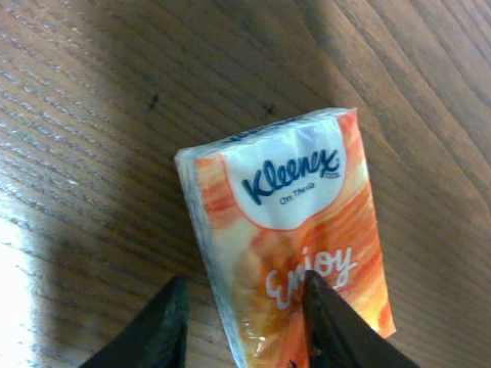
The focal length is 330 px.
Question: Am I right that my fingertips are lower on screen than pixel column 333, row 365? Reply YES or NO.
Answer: NO

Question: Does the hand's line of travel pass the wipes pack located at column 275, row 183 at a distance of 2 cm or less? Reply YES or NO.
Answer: NO

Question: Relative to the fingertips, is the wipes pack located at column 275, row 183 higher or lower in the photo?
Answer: higher

